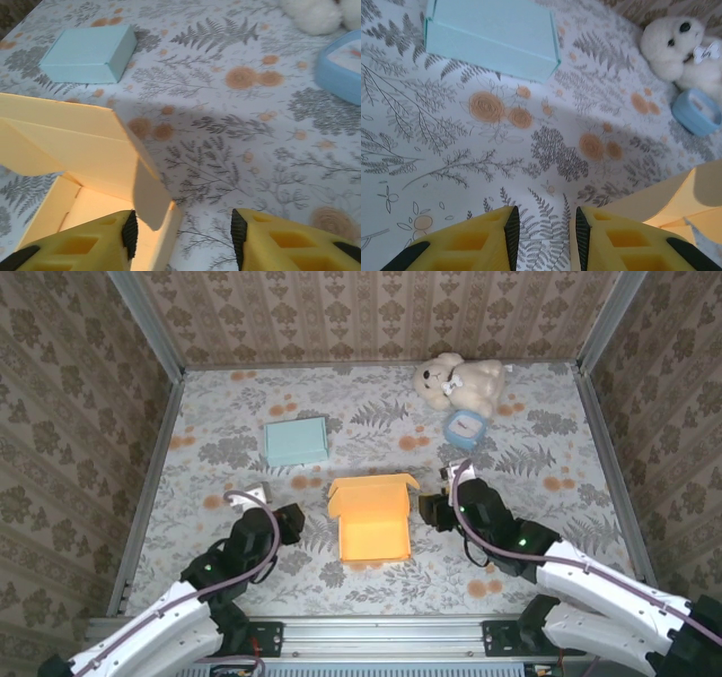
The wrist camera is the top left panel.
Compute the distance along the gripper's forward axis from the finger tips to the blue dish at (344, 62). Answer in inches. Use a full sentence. The forward offset of the blue dish at (344, 62) from the gripper's fingertips along the gripper's axis is 8.1 inches.
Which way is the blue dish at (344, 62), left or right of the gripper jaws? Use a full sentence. The blue dish at (344, 62) is positioned to the gripper's right.
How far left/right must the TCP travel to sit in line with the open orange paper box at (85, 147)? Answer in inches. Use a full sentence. Compared with the fingertips, the open orange paper box at (85, 147) sits off to the side by 2.9 inches left.
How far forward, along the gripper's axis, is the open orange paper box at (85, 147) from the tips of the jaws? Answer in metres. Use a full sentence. Counting only the direction the gripper points, the open orange paper box at (85, 147) is ahead of the jaw tips by 0.080 metres.
